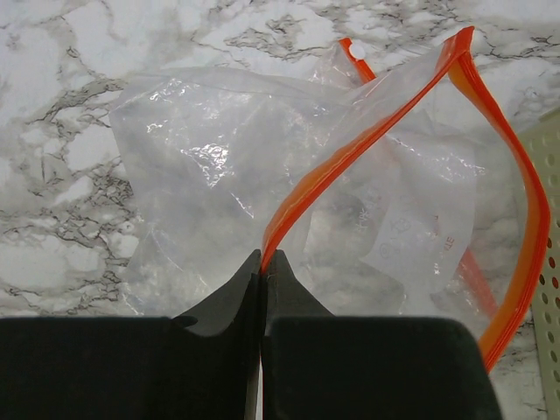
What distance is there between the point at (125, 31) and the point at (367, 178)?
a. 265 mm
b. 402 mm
a
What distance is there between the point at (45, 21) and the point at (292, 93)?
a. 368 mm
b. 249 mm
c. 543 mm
b
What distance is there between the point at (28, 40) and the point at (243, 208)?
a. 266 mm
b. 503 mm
a
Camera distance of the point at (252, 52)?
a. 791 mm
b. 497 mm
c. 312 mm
c
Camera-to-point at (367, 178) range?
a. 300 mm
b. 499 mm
a
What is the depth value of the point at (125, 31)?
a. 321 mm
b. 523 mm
a
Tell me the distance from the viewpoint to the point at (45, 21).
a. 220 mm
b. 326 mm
b
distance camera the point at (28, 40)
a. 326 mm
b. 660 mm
a
